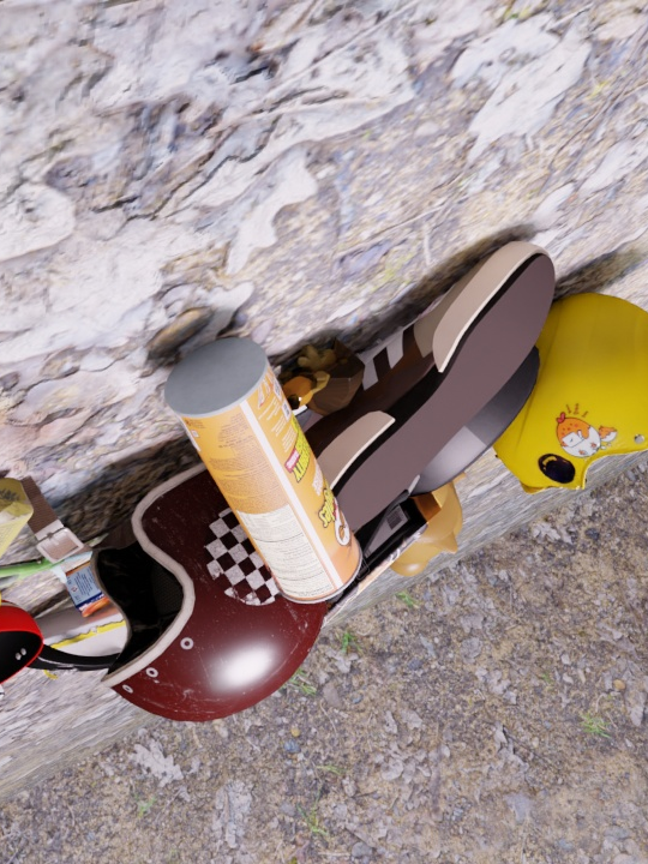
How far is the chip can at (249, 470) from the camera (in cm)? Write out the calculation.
Edges: (198, 348), (343, 591)
Physical size across the view ~ 20.9 cm
Apparent size = sqrt((343 - 198)**2 + (591 - 348)**2) = 283 px
Focal length ~ 1100 px
Depth = focal length * physical size / apparent size = 1100 * 20.9 / 283 = 81.2 cm
